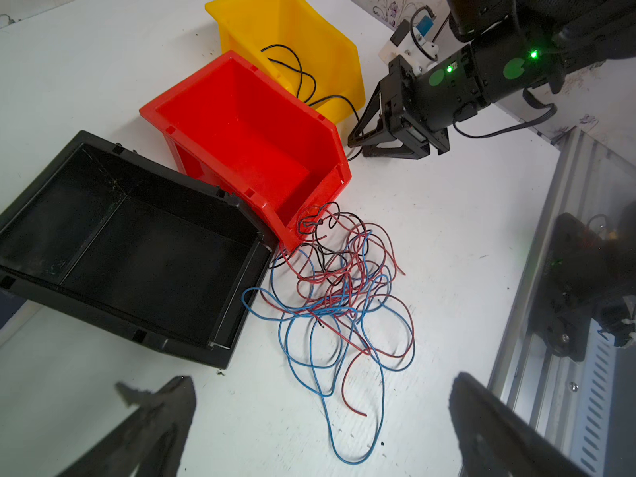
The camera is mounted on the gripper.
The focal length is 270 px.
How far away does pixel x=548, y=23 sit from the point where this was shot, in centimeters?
~19.2 centimeters
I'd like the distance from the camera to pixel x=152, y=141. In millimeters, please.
~316 millimeters
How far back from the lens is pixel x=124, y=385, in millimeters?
~231 millimeters
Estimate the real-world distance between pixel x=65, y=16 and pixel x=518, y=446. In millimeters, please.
~575 millimeters
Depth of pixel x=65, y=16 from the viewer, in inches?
~13.9 inches
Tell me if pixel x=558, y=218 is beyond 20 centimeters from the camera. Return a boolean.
True
